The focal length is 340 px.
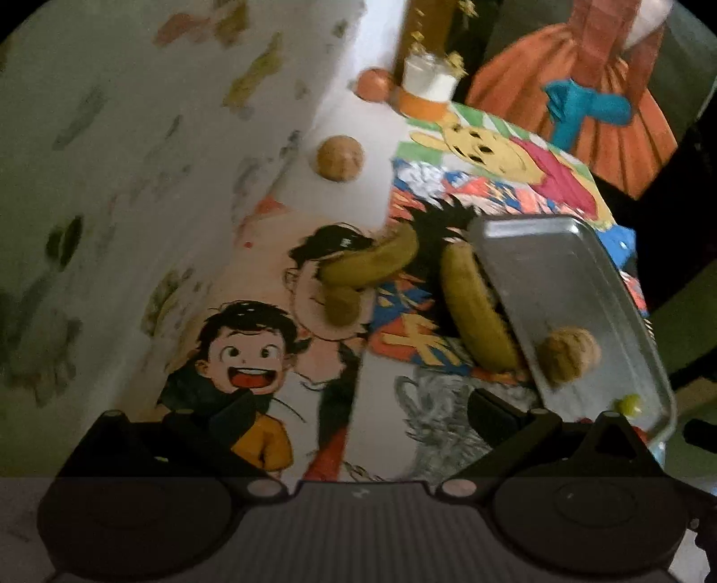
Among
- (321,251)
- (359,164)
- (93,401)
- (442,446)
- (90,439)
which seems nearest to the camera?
(90,439)

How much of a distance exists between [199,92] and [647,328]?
1.541ft

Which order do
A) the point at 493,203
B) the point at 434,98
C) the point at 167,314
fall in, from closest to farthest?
the point at 167,314 < the point at 493,203 < the point at 434,98

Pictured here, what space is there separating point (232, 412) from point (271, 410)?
0.348 ft

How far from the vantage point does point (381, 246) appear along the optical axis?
26.7 cm

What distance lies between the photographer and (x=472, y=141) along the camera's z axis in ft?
1.511

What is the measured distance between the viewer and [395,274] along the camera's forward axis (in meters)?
0.294

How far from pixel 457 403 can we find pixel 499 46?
2.515 feet

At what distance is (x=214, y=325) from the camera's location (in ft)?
0.773

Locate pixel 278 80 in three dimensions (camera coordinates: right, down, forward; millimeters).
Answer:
(-58, -160, 186)

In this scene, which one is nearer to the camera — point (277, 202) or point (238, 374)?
point (238, 374)

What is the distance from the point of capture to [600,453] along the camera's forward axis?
59 millimetres

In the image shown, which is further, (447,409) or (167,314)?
(447,409)

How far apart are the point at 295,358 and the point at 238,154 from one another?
0.148 meters

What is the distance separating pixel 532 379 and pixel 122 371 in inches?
11.63

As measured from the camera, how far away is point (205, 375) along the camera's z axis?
8.53 inches

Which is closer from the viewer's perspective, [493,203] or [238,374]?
[238,374]

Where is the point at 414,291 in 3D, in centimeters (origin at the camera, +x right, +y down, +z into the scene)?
(4.6, -1.7, 28.8)

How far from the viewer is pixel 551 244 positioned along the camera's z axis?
351 millimetres

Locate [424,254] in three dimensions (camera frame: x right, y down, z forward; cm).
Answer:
(6.1, -5.4, 31.3)

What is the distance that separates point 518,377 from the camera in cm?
25.9

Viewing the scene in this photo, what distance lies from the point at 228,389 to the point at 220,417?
4.80 inches

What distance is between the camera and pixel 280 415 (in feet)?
0.707
